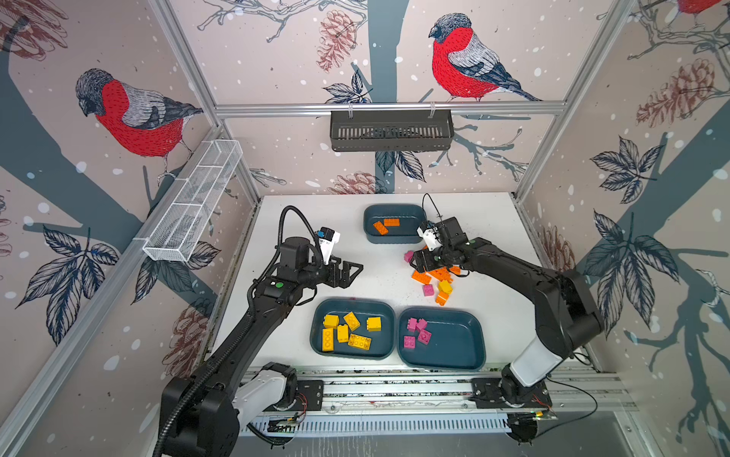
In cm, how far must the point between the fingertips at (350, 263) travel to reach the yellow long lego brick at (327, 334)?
24.4
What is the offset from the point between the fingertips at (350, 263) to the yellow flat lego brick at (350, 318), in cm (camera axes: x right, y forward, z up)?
-0.8, 7.8, -18.8
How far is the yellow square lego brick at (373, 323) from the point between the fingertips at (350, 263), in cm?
21.3
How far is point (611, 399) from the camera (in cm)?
74.3
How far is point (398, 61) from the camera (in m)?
0.887
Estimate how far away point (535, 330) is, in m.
0.515
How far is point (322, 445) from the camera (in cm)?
67.6
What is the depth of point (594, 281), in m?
0.848
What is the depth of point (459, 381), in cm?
77.6
